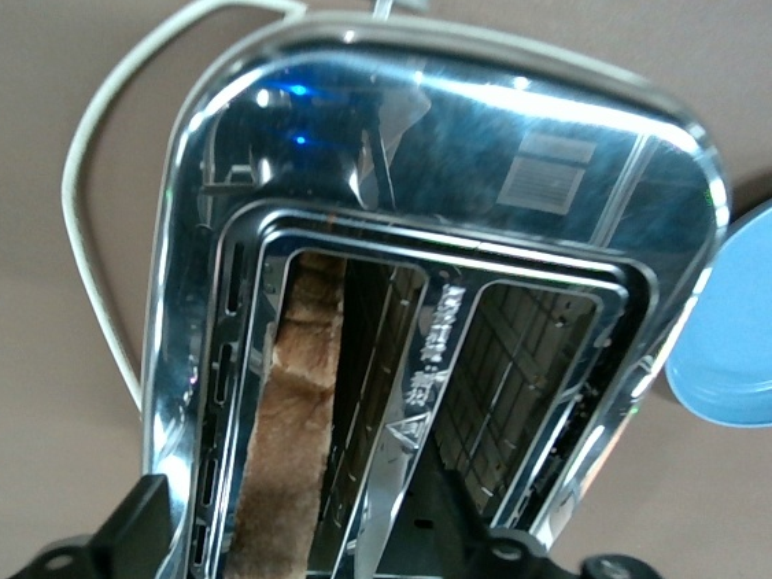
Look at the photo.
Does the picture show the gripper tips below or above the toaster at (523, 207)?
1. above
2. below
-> 2.
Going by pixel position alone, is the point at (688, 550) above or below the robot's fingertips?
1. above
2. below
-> 2.
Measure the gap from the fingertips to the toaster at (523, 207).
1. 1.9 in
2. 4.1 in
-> 2.
